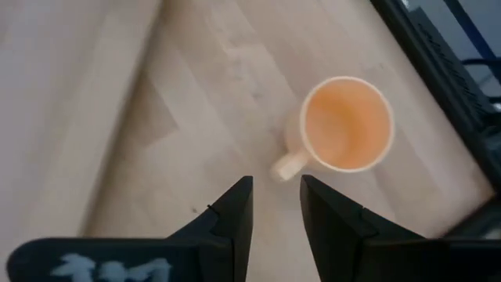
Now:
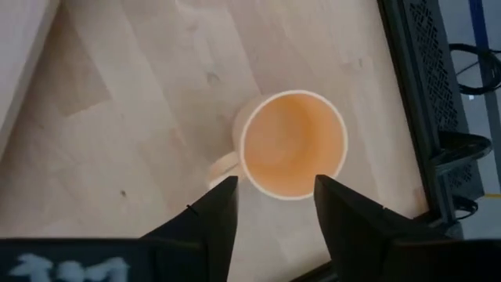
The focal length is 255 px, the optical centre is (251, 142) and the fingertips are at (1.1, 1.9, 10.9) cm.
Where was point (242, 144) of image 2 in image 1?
[304, 135]
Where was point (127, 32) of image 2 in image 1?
[188, 75]
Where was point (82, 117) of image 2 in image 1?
[157, 146]
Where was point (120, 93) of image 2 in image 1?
[185, 122]
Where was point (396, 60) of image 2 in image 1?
[414, 61]
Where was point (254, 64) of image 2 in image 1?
[290, 81]
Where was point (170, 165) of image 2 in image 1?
[232, 178]
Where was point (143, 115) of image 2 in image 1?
[205, 137]
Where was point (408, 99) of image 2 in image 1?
[436, 92]
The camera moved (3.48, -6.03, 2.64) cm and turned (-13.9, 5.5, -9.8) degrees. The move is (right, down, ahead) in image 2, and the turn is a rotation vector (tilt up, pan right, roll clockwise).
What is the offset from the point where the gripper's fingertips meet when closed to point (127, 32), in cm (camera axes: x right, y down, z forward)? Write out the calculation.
In image 1: (188, 75)
Lens distortion: small
Corrected for the turn = (188, 75) rotated by (13.9, -5.5, 9.8) degrees = (173, -14)
Shift in x = 173 - 127 = 46 px
Pixels from centre = 173 - 251 = -78 px
Depth = (focal length * move right - pixels from centre * move ahead) / shift = (255 * 3.48 - (-78) * 2.64) / 46 = (887.4 - (-205.92)) / 46 = 1093.32 / 46 = 23.8 cm
Right of the camera ~ -11.7 cm
Down from the camera ~ -10.3 cm
From the fingertips = (right, down, depth) - fingertips = (-11.7, -10.3, 23.8) - (1.1, 1.9, 10.9) = (-12.8, -12.2, 12.9) cm
Is that point where the fingertips would close? no
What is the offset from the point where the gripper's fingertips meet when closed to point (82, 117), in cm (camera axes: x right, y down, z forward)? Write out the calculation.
In image 1: (157, 146)
Lens distortion: small
Corrected for the turn = (157, 146) rotated by (13.9, -5.5, 9.8) degrees = (130, 62)
Shift in y = 62 - 117 = -55 px
Pixels from centre = 62 - 142 = -80 px
Depth = (focal length * move down - pixels from centre * move ahead) / shift = (255 * (-6.03) - (-80) * 2.64) / (-55) = (-1537.65 - (-211.2)) / (-55) = -1326.45 / (-55) = 24.1 cm
Right of the camera ~ -16.2 cm
Down from the camera ~ -2.4 cm
From the fingertips = (right, down, depth) - fingertips = (-16.2, -2.4, 24.1) - (1.1, 1.9, 10.9) = (-17.3, -4.3, 13.2) cm
Is that point where the fingertips would close? no
